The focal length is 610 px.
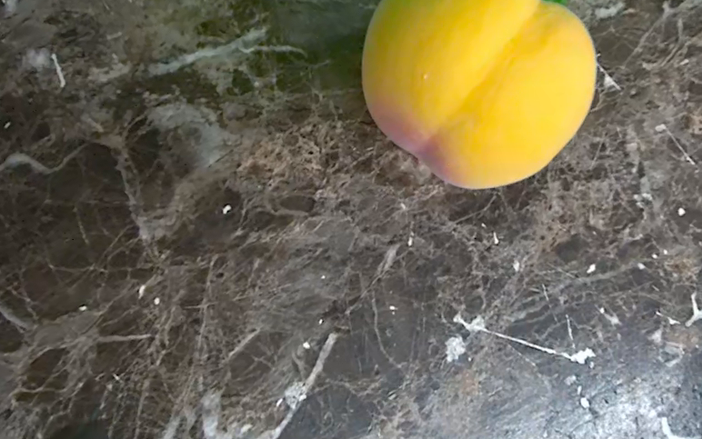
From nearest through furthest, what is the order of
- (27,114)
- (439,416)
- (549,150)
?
(549,150)
(27,114)
(439,416)

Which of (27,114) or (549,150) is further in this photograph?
(27,114)

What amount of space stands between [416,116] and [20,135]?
148mm

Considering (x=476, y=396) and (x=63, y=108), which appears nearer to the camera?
(x=63, y=108)

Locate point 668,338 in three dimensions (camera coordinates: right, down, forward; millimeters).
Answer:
(140, 48, 269)

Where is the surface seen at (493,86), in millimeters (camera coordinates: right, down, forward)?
(45, -39, 187)

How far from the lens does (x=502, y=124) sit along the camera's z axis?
0.627 ft

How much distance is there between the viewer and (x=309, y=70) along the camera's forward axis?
0.818 feet

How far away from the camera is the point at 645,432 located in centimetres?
26.8

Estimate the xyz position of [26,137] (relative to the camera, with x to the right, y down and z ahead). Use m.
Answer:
(-0.119, -0.030, 0.237)

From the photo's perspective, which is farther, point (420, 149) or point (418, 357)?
point (418, 357)

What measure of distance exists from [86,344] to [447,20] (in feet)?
0.551

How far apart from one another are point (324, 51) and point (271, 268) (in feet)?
0.277

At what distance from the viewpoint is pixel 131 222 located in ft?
0.792

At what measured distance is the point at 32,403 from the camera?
9.38 inches

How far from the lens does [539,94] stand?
18.9cm

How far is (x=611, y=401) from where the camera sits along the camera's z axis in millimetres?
266

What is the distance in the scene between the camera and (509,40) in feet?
0.605

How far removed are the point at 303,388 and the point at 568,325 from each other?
0.367ft

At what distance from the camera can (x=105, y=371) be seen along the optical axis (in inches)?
9.48

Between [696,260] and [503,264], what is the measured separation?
93 millimetres

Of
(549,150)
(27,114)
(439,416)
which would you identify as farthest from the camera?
(439,416)

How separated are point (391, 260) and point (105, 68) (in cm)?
13.2
